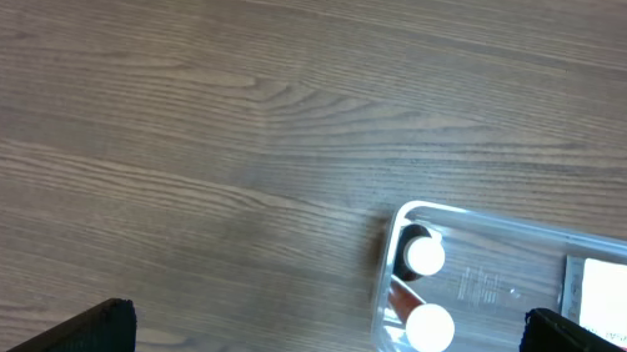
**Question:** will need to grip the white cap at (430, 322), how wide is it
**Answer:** roughly 3.4 centimeters

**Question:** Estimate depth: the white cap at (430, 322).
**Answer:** 28.7 centimeters.

